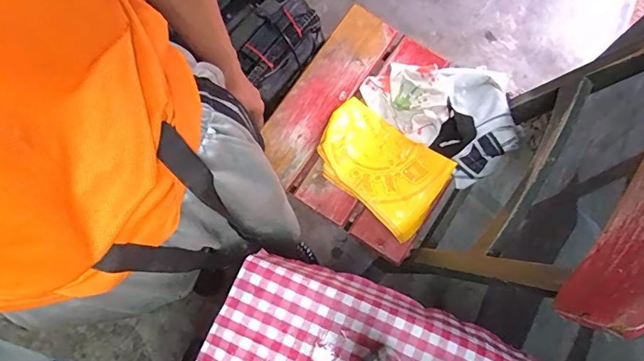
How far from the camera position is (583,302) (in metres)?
0.392

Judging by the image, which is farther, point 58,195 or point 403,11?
point 403,11

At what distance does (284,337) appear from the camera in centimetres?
52.9

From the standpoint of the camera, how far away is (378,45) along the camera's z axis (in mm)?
877

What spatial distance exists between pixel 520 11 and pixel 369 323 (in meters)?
1.187

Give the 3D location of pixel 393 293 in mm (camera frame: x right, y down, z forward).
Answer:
(95, 151, 578)

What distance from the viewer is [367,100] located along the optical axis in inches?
34.07

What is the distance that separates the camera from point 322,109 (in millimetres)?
865

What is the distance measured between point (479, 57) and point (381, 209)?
0.820m

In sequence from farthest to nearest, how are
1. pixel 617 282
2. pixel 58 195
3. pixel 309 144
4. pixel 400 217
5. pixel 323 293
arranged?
1. pixel 309 144
2. pixel 400 217
3. pixel 323 293
4. pixel 617 282
5. pixel 58 195

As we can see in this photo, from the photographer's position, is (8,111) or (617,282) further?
(617,282)

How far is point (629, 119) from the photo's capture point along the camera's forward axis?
0.795m

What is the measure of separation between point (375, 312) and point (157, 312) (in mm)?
847

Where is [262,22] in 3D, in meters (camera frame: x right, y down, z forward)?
(-0.110, -0.299, 0.837)

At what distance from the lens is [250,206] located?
504 millimetres

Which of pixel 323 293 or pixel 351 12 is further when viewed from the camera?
pixel 351 12

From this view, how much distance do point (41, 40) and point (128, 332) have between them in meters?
1.088

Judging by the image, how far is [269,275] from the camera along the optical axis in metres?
0.546

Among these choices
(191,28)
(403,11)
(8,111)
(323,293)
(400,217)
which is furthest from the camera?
(403,11)

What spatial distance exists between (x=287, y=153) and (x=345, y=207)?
0.503 ft

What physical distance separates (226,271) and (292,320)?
0.702 metres

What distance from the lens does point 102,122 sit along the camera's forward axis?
333 mm

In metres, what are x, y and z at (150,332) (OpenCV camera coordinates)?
(-0.446, 0.398, 1.176)
